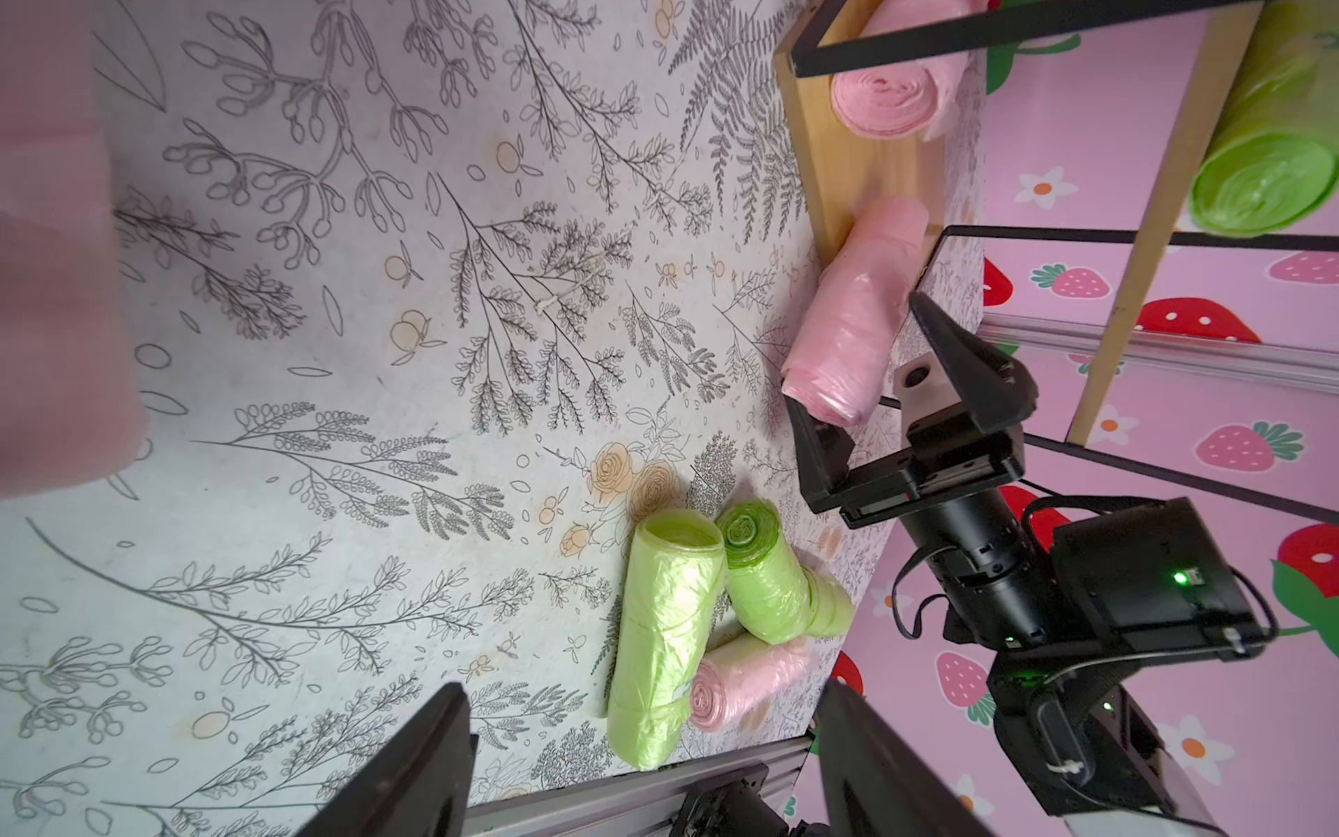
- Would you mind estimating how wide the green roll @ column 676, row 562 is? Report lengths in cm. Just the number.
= 4.9
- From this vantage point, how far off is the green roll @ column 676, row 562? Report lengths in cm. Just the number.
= 24.6
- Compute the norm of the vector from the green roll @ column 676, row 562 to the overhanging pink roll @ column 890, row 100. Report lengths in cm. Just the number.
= 27.4
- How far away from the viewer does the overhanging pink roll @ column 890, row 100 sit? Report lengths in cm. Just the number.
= 26.8
